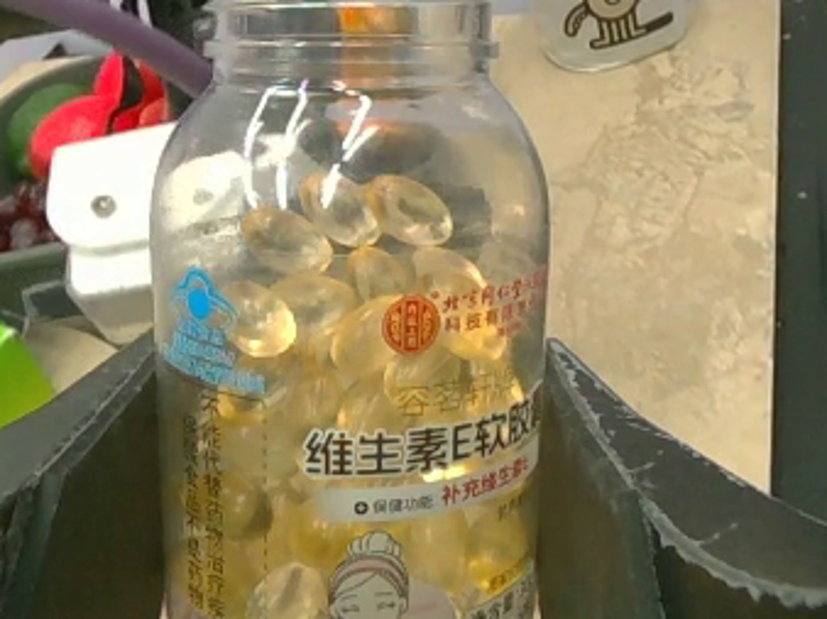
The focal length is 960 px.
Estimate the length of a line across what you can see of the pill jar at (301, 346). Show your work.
Physical size: about 4.6 cm
Endpoints: (157, 346), (541, 346)
Size in the image = 541 - 157 = 384 px
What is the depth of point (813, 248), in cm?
47.7
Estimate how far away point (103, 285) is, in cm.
20.8
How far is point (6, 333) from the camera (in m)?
0.491
